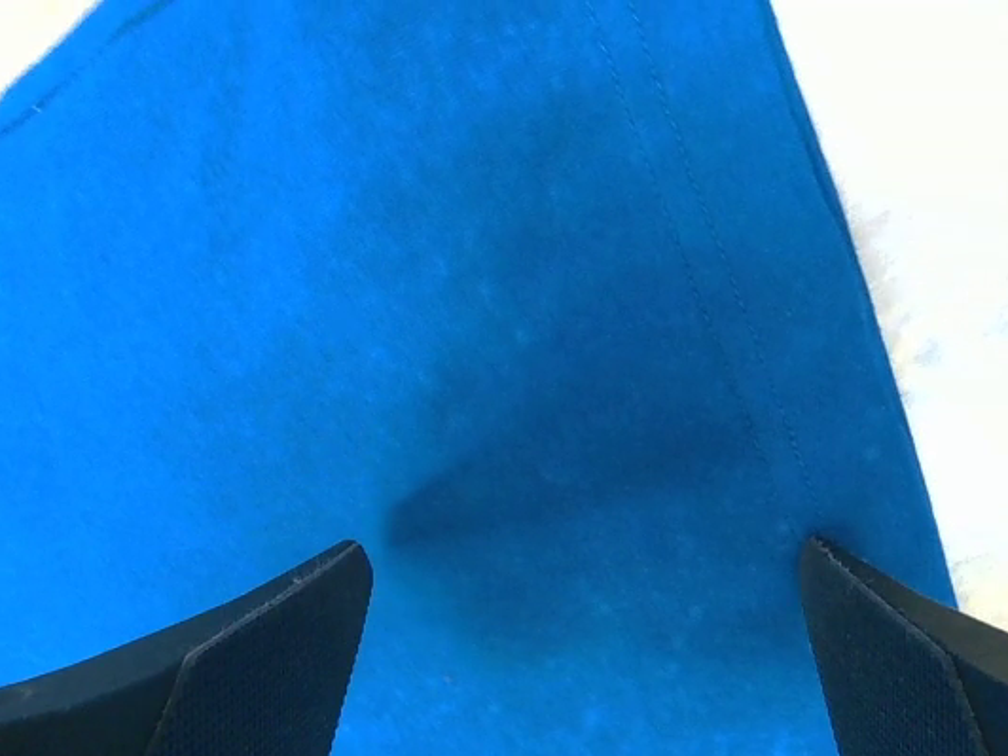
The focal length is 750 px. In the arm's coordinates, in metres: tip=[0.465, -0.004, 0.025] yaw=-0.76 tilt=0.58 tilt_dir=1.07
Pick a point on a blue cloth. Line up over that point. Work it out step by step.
Blue cloth: pixel (480, 288)
Spot straight below the gripper: (587, 540)
Error right in the picture ≈ -0.019 m
Error up in the picture ≈ 0.052 m
Picture right, in the arm's axes = (cos(yaw), sin(yaw)) = (cos(-0.76), sin(-0.76)) = (0.725, -0.689)
Picture up, in the arm's axes = (-sin(yaw), cos(yaw)) = (0.689, 0.725)
Move = error right * picture right + error up * picture up = -0.019 * (0.725, -0.689) + 0.052 * (0.689, 0.725) = (0.022, 0.051) m
New position = tip + move = (0.465, -0.004) + (0.022, 0.051) = (0.487, 0.047) m
Length of the move = sqrt(0.022^2 + 0.051^2) = 0.056 m
Lined up to begin with (within 0.02 m)? 0.056 >= 0.02, so no
